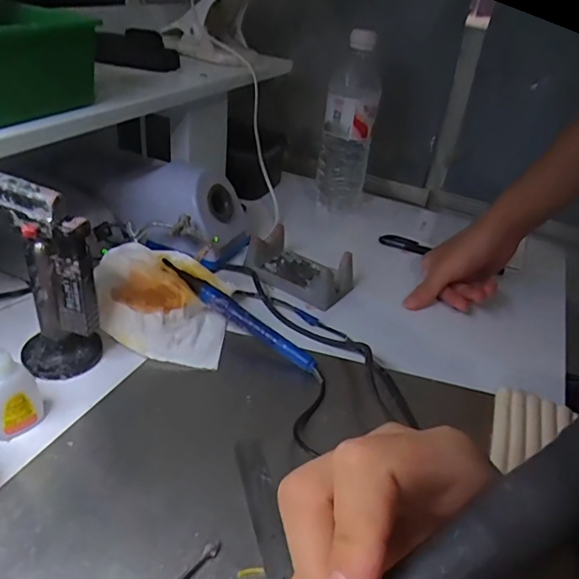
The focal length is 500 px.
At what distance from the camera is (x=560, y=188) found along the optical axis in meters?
0.472

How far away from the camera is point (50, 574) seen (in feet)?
0.894

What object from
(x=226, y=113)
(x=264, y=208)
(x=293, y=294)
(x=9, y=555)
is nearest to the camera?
(x=9, y=555)

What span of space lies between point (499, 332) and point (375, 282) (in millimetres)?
140

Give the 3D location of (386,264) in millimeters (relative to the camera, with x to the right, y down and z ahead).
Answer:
(119, -30, 616)

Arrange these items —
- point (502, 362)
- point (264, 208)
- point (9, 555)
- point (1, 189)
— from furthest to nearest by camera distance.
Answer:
point (264, 208) → point (502, 362) → point (1, 189) → point (9, 555)

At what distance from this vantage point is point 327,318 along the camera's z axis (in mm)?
491

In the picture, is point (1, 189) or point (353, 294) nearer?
point (1, 189)

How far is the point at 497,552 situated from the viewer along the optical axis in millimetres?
140

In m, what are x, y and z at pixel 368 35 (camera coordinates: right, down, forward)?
(0.103, -0.331, 0.658)

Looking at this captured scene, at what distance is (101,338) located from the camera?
43.2 centimetres

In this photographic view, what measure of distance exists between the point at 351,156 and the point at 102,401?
48.3cm

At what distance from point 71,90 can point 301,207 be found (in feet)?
1.346

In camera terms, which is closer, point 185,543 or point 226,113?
point 185,543

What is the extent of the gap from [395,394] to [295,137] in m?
0.771

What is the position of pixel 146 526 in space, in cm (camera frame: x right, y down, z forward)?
(-8.6, 14.2, 30.2)

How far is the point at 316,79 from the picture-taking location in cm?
85.8

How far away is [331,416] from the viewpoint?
395 mm

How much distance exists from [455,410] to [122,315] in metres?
0.301

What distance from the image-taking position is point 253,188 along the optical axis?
2.365 ft

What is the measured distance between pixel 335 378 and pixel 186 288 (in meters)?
0.156

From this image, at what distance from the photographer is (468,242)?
1.719 feet

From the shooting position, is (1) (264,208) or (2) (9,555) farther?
(1) (264,208)
